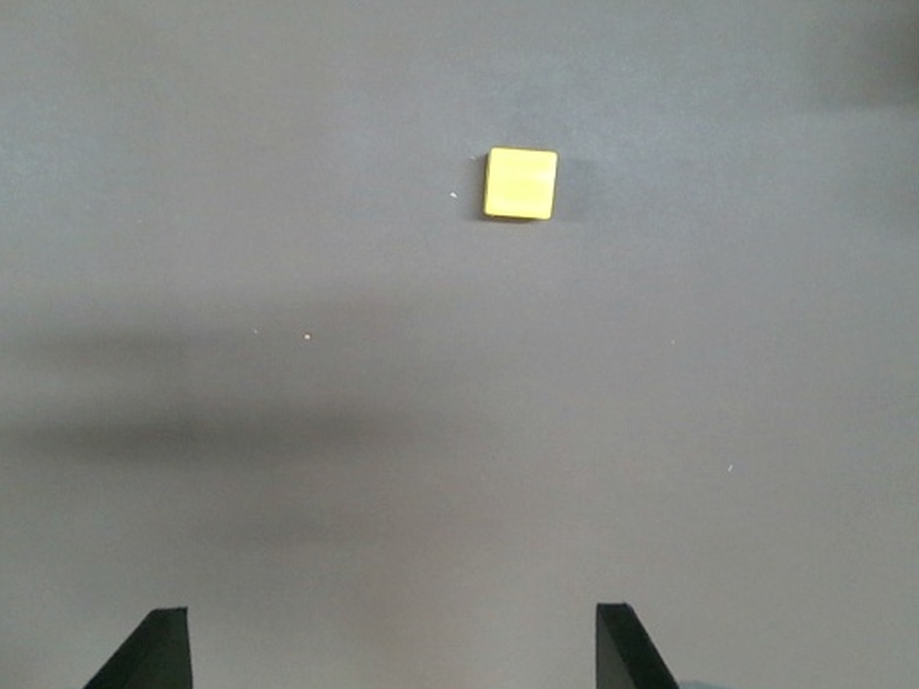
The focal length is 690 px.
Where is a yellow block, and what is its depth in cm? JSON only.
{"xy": [520, 186], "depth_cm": 52.4}
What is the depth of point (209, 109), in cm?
55.2
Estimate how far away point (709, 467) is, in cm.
61.1
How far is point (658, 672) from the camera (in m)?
0.12
